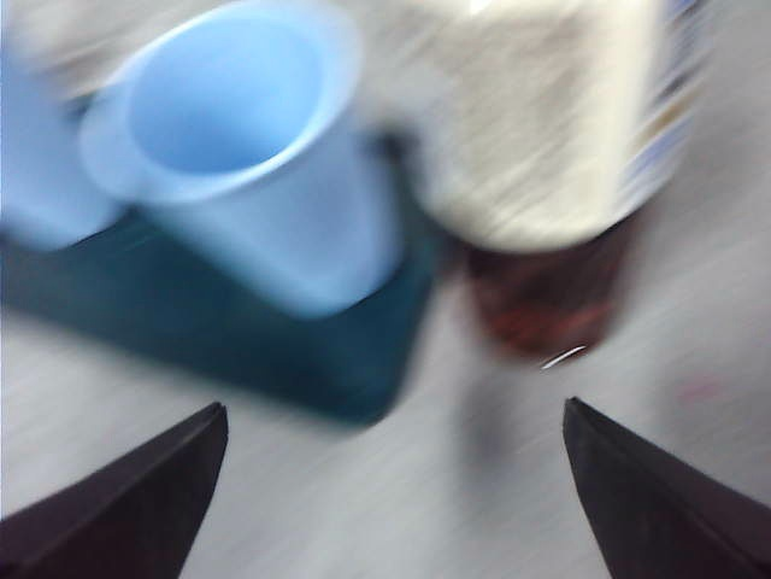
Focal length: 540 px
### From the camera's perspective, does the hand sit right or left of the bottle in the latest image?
left

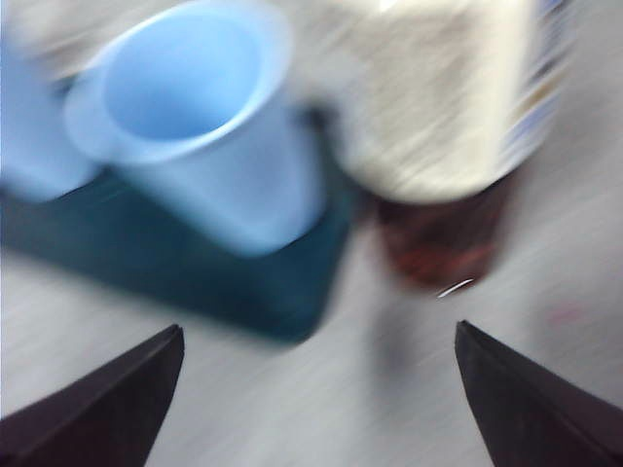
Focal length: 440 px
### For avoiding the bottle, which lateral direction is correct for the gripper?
left

